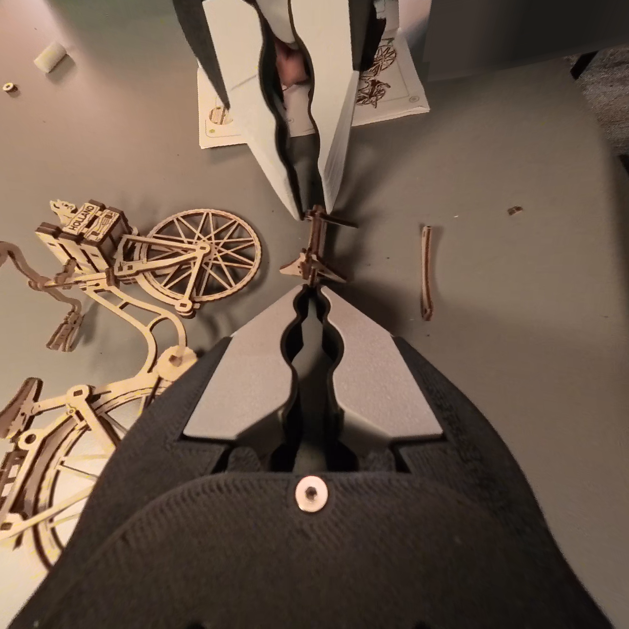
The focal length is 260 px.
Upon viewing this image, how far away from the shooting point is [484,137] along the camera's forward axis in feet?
0.581

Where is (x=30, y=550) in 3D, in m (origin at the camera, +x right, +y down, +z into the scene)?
(-0.098, 0.082, 0.091)

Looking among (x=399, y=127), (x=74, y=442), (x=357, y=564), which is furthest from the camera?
(x=399, y=127)

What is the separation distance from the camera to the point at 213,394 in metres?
0.074

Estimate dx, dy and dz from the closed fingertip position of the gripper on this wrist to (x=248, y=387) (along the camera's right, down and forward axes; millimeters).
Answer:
(-19, 36, -76)

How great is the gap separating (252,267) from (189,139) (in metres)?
0.124

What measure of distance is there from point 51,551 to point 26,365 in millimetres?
113

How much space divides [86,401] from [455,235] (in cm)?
20.5

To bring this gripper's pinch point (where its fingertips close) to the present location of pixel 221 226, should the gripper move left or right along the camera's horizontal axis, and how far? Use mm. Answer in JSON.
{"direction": "left", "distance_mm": 61}

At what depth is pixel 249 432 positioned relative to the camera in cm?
6.5

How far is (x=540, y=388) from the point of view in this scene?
13.1 cm

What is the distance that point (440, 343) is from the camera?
0.464ft

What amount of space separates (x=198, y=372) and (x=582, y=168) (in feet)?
0.804

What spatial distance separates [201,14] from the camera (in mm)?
122

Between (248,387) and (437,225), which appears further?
(437,225)

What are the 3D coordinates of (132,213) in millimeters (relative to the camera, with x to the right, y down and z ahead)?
(-124, -69, 180)

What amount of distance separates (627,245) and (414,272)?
4.67 inches

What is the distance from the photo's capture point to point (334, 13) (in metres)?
0.115

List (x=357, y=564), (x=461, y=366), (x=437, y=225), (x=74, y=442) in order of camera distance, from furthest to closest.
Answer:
1. (x=437, y=225)
2. (x=461, y=366)
3. (x=74, y=442)
4. (x=357, y=564)

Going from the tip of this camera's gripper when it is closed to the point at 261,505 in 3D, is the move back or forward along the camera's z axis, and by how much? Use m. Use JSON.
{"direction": "back", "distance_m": 0.104}

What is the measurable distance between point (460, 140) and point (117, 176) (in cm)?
24.2

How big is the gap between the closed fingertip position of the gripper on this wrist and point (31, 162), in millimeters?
243

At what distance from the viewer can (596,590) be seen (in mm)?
108

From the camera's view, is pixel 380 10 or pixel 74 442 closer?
pixel 74 442

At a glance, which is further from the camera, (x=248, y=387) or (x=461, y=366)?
(x=461, y=366)

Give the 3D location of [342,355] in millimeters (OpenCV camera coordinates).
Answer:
(9, 14, 89)

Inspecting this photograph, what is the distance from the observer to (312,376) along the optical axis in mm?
142
